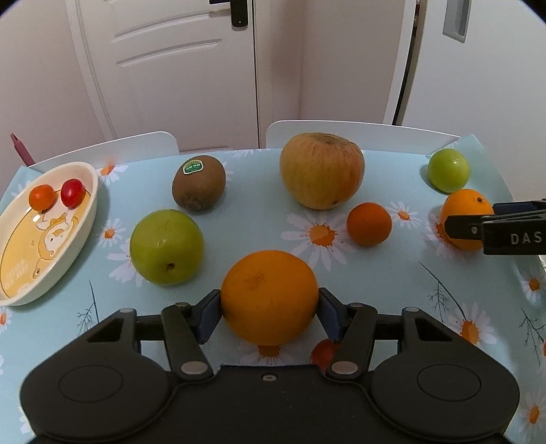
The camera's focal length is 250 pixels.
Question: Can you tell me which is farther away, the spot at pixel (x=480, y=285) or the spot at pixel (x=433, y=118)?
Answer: The spot at pixel (x=433, y=118)

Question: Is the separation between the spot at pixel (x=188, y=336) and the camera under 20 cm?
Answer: Yes

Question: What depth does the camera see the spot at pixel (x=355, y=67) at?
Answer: 39.7 cm

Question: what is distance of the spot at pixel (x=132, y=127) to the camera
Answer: 108.9 cm

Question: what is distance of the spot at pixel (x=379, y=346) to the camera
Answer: 15.2 cm

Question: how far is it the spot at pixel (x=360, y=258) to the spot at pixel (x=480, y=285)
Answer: 13.0 cm

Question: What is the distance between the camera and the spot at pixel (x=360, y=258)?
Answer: 19.9 cm

